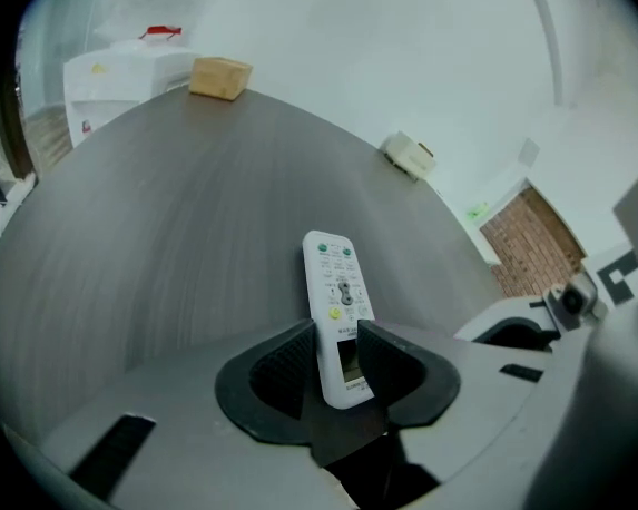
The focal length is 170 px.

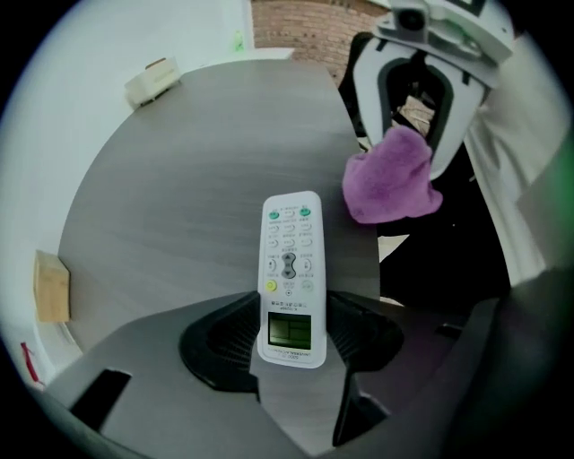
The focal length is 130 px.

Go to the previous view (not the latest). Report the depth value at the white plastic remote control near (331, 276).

approximately 0.12 metres

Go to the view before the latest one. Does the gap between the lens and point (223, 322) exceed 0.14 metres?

no

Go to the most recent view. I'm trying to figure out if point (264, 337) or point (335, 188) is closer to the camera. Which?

point (264, 337)

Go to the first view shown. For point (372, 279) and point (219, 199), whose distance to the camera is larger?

point (372, 279)

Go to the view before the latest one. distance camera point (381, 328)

approximately 0.09 metres

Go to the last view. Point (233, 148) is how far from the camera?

approximately 0.16 metres

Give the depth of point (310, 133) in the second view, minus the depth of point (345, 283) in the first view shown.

0.05 metres

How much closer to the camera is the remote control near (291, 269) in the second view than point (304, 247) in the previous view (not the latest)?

0.05 metres

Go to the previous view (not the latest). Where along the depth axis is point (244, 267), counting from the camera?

approximately 0.12 metres

